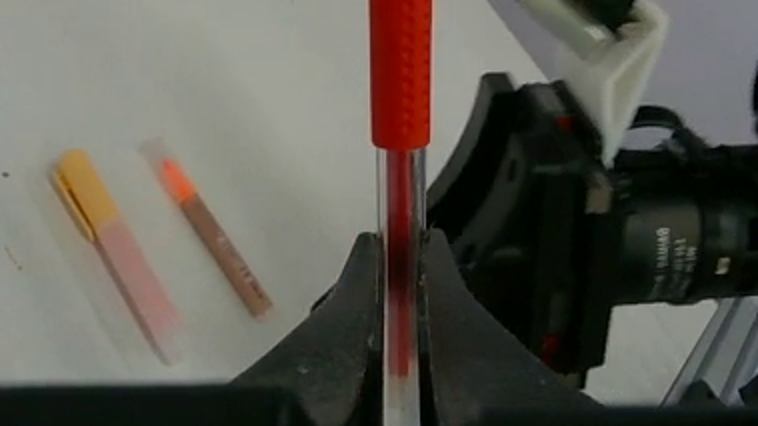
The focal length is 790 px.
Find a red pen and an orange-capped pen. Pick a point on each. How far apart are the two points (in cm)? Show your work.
Red pen: pixel (401, 49), depth ≈ 13.0 cm
Orange-capped pen: pixel (119, 253), depth ≈ 38.2 cm
Gap in the image plane ≈ 15.5 cm
Depth gap = 38.2 - 13.0 = 25.2 cm
Distance = sqrt(gap in the image plane^2 + depth gap^2) = sqrt(15.5^2 + 25.2^2) = 29.6 cm
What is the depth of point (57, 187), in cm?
38.7
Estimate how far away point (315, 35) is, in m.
0.604
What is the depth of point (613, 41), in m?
0.235
